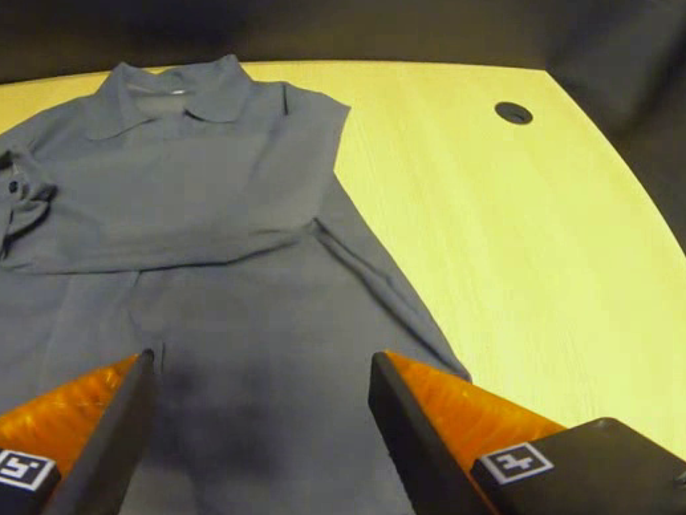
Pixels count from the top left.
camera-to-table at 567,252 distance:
15.0 in
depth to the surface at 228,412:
10.4 in
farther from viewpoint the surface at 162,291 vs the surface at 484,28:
the surface at 484,28
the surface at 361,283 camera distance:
13.5 in
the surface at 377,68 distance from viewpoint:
22.5 in
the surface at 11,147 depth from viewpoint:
13.2 in
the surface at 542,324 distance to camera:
13.1 in
